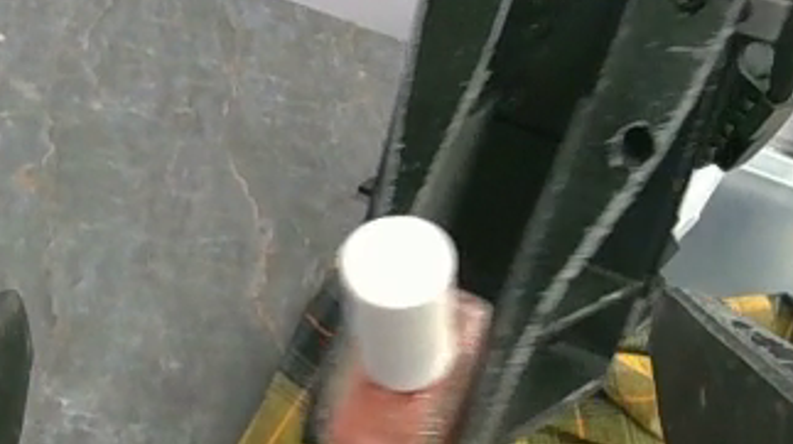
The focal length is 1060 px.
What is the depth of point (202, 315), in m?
0.60
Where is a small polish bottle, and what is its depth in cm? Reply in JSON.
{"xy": [413, 320], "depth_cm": 15.8}
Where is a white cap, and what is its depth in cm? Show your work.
Location: (401, 251)
Opposite edges: (347, 304), (452, 304)
Span in pixels = 452 - 347 = 105 px
True span: about 1.6 cm
Depth = focal length * true span / span in pixels = 1060 * 1.6 / 105 = 16.2 cm
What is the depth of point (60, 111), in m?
0.68
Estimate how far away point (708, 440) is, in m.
0.12
